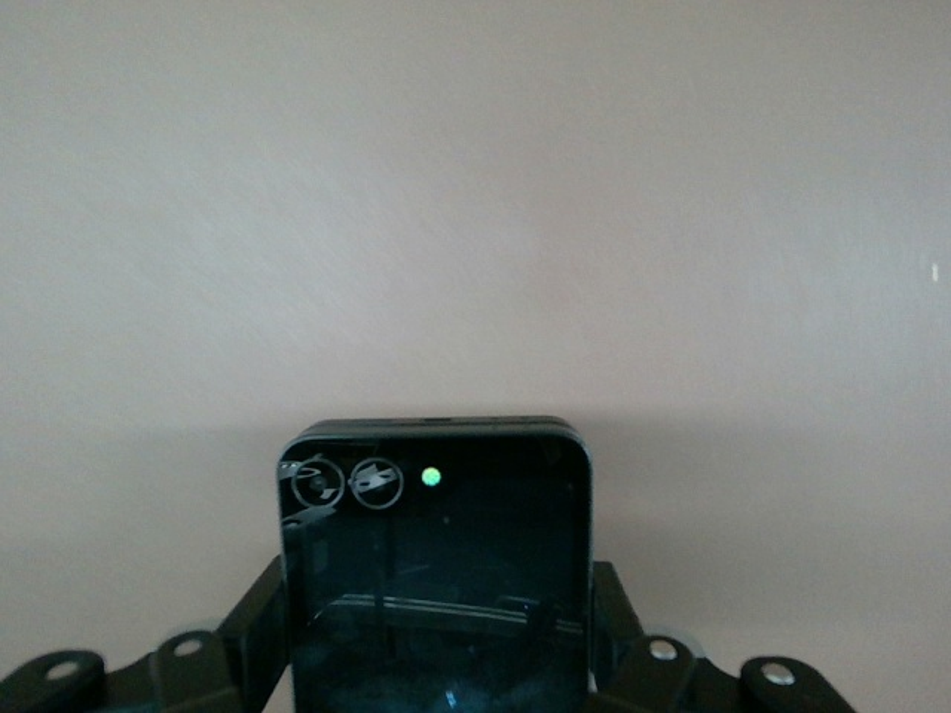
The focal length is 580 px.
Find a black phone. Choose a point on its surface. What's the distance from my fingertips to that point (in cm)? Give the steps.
Where the fingertips would meet: pixel (444, 580), depth ≈ 16.4 cm
Black phone: pixel (437, 534), depth ≈ 12.9 cm
Ahead = object depth − fingertip depth = 12.9 − 16.4 = -3.5 cm
Right of the fingertips ≈ 0.1 cm
Down from the fingertips ≈ -2.4 cm
Total distance = √(ahead² + right² + down²) = √((-3.5)² + 0.1² + (-2.4)²) = 4.2 cm
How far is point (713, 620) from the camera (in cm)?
25.6
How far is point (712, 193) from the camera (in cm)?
25.0
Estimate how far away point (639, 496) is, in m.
0.249
